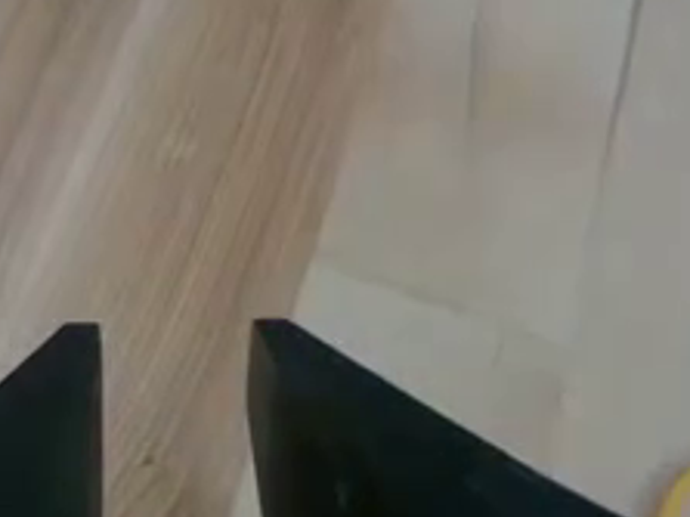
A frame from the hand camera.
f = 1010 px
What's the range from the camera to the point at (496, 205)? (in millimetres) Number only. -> 184
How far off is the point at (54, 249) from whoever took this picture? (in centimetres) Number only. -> 16.3
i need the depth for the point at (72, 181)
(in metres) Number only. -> 0.168
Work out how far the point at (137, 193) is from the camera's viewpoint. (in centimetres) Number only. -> 17.0
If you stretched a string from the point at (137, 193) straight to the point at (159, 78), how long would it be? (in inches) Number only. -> 0.9
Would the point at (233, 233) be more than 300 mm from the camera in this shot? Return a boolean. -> false
